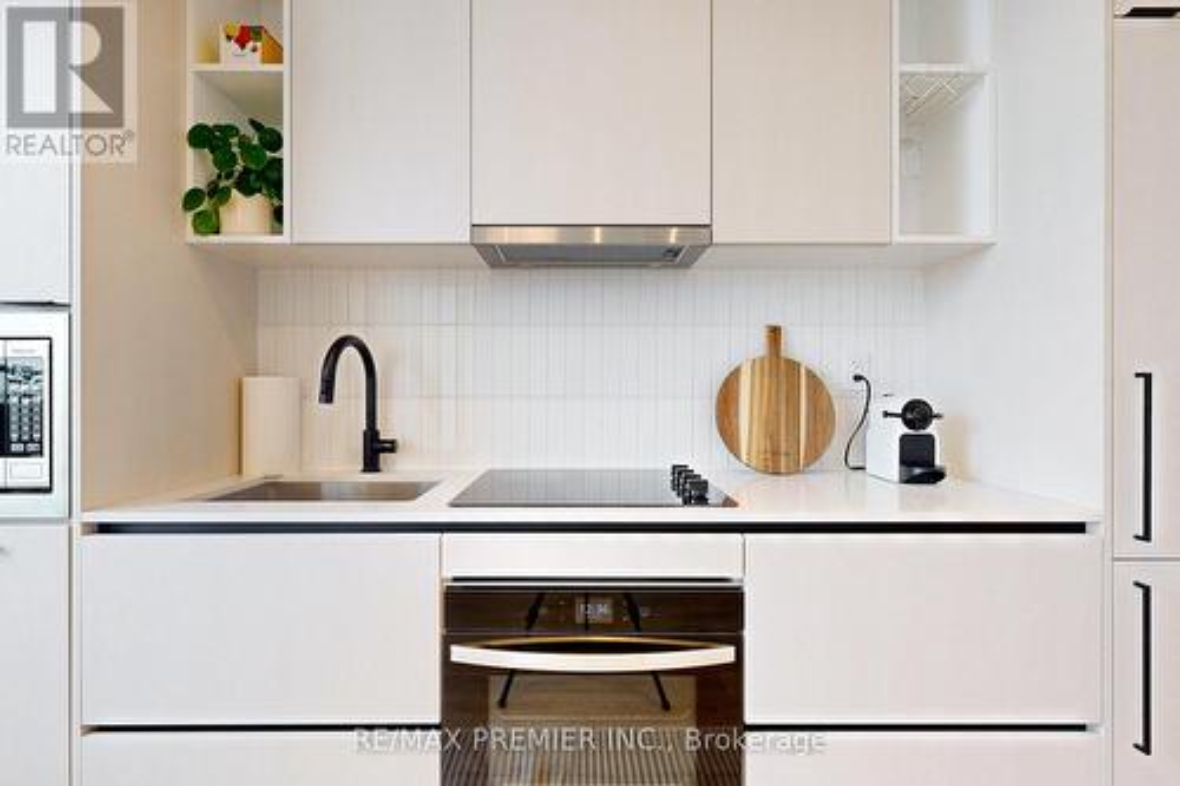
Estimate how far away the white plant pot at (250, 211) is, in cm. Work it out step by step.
Edge pixels: (219, 214), (273, 215)
Physical size ≈ 12.8 cm
Size in the image = √((273 - 219)² + (215 - 214)²) = 54 px
Focal length ≈ 730 px
Distance = focal length × physical size / size in the image = 730 × 12.8 / 54 = 173.0 cm
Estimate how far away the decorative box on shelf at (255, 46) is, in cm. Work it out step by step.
Edge pixels: (219, 42), (282, 44)
Physical size ≈ 14.6 cm
Size in the image = √((282 - 219)² + (44 - 42)²) = 63 px
Distance = focal length × physical size / size in the image = 730 × 14.6 / 63 = 169.2 cm
